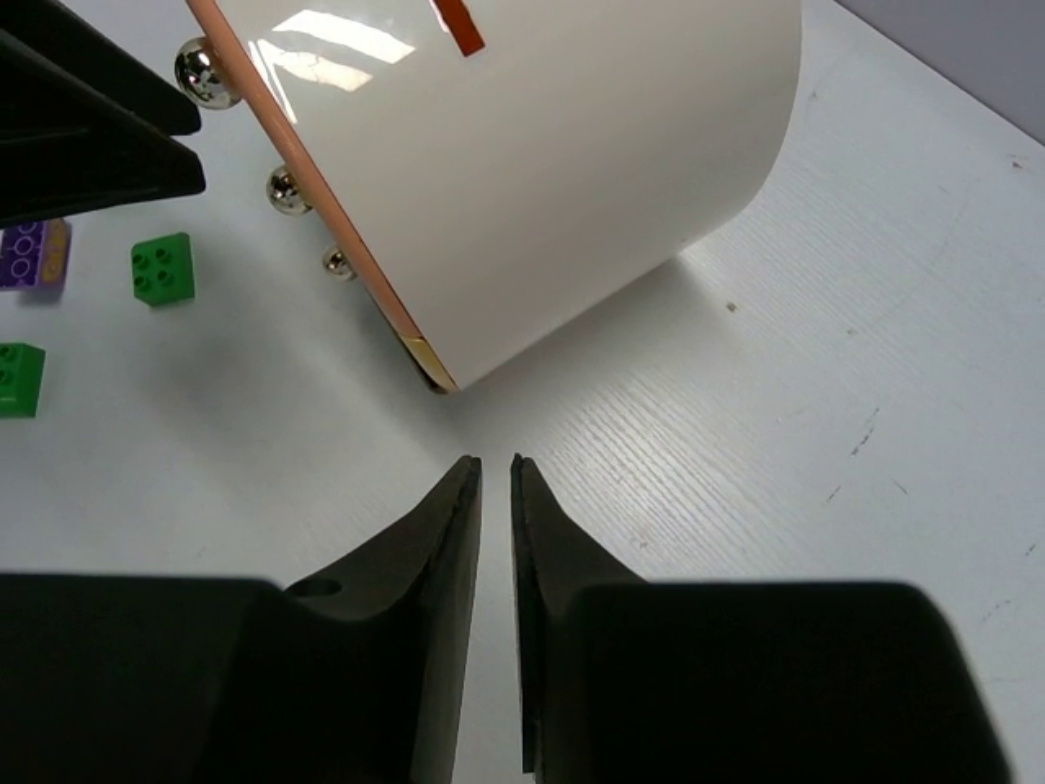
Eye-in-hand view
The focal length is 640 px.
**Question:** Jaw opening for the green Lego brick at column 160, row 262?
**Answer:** roughly 3.8 centimetres

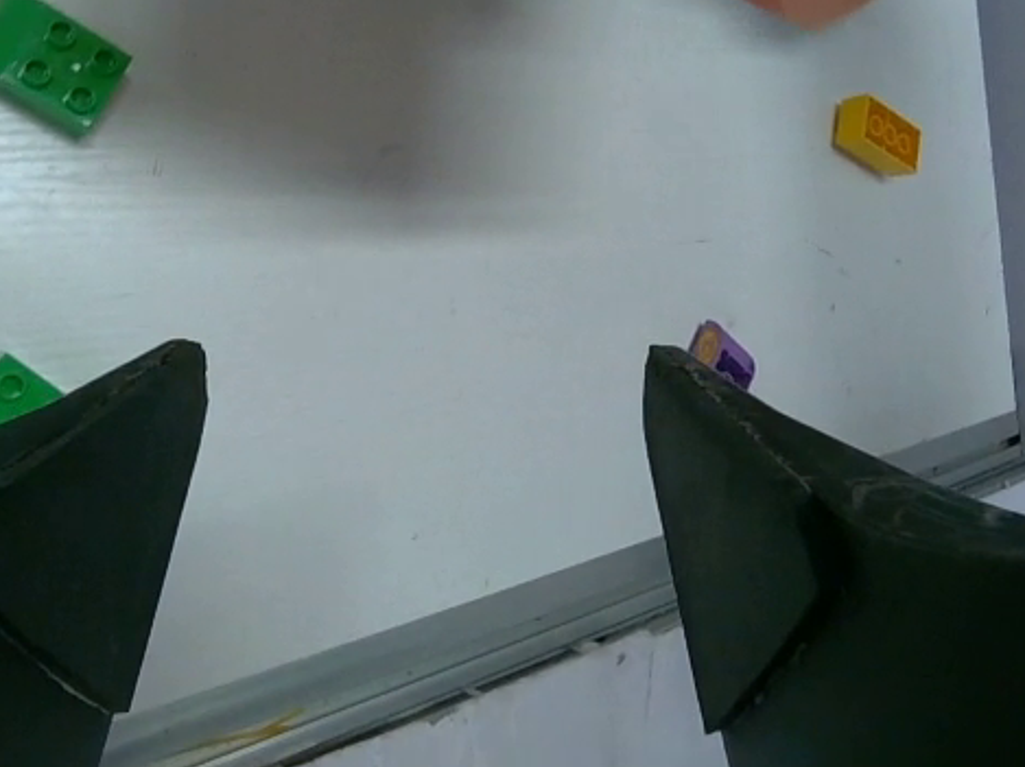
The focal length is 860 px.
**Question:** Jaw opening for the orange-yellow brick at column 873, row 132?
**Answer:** roughly 3.8 centimetres

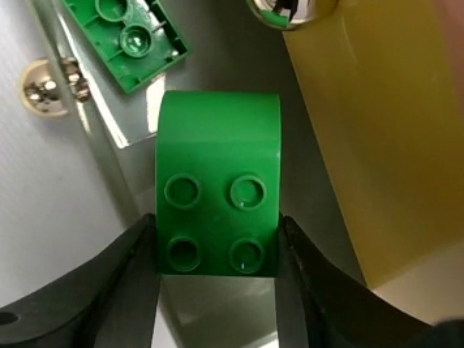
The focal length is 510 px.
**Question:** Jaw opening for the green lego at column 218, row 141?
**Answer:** roughly 3.2 centimetres

